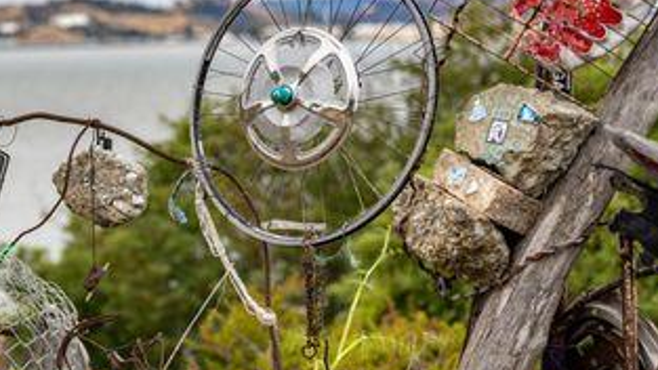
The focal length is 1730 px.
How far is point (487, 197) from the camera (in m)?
4.496
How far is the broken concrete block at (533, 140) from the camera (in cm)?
447.3
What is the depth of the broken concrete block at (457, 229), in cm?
451.6
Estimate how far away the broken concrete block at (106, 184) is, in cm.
535.5
